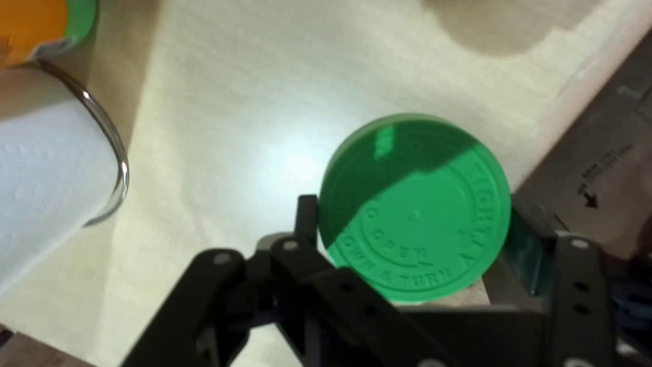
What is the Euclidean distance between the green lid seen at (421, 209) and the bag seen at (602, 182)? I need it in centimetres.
18.6
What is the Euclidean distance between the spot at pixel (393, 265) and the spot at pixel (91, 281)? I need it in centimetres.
36.9
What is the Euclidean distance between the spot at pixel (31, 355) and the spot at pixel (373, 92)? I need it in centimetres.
64.3
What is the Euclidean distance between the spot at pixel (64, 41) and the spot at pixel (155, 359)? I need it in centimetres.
25.9
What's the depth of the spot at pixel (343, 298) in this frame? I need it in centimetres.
9.1
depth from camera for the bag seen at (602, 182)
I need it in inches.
10.5
